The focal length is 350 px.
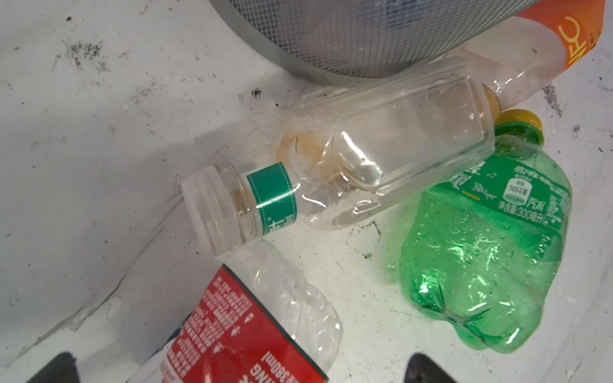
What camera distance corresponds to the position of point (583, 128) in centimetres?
34.1

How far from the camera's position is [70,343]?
0.15m

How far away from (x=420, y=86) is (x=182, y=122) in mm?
128

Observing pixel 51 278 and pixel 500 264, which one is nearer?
pixel 51 278

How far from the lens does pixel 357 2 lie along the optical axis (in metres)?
0.17

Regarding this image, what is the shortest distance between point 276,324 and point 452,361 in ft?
0.52

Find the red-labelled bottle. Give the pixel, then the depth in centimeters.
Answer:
(240, 375), 13.3 centimeters

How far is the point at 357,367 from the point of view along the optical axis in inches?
8.57

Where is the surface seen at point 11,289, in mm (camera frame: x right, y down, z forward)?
(-138, 43, 145)

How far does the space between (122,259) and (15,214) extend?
0.05m

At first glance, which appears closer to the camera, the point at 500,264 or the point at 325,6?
the point at 325,6

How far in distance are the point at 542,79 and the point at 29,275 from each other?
0.32m

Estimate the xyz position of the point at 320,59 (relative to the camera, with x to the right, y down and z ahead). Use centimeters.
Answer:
(0.6, -7.3, 20.7)

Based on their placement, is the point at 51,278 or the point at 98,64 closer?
the point at 51,278

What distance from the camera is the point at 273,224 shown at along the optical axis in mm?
170

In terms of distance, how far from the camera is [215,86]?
20.3 cm

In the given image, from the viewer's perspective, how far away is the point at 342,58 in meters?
0.20

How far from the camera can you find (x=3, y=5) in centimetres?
15.6
